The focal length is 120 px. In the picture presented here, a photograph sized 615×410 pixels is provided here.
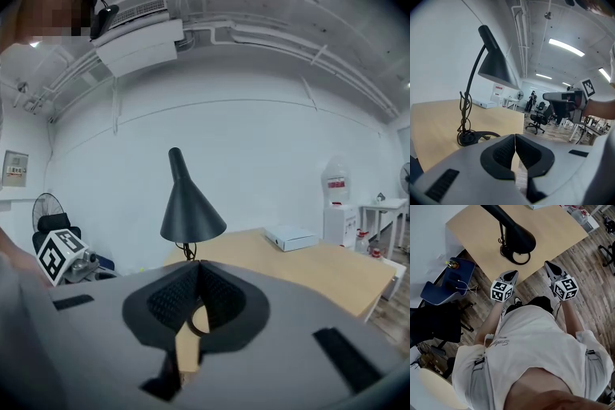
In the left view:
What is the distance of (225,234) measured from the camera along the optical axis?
1109 millimetres

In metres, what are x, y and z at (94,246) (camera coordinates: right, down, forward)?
(-1.472, 0.557, 1.220)

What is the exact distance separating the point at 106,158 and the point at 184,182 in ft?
5.00

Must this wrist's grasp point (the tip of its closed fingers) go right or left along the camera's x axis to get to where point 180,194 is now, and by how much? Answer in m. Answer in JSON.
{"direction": "left", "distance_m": 0.043}

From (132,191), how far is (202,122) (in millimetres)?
1028

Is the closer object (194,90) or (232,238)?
(232,238)

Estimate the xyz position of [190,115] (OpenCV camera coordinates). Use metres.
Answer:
(-0.153, -0.951, 1.091)

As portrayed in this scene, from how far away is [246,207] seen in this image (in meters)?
1.12

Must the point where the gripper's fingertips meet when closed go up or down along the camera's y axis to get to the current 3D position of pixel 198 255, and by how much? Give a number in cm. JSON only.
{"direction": "down", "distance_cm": 26.7}

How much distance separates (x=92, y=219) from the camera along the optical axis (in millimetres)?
1199

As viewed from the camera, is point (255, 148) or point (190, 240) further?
point (255, 148)

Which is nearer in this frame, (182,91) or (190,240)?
(190,240)

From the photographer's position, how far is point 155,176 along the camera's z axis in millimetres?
1138

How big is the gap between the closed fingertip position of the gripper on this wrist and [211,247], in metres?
0.77

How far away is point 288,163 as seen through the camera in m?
1.08

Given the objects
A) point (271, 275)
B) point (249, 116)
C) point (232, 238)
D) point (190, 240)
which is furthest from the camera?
point (249, 116)

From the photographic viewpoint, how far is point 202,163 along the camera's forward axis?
1115 mm

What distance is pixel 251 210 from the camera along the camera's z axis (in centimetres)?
112.3

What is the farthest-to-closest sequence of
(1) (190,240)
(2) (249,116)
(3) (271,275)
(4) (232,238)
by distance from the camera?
(2) (249,116) > (4) (232,238) > (3) (271,275) > (1) (190,240)

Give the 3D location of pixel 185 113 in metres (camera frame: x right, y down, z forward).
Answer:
(-0.206, -0.978, 1.091)

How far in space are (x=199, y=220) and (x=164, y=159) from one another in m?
1.10

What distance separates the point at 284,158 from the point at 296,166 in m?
0.17

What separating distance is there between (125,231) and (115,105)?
1622 mm

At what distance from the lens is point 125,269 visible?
1.22 metres

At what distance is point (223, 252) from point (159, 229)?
732 millimetres

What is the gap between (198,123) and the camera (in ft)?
3.59

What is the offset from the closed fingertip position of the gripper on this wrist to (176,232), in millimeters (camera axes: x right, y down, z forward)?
(-42, -3, 103)
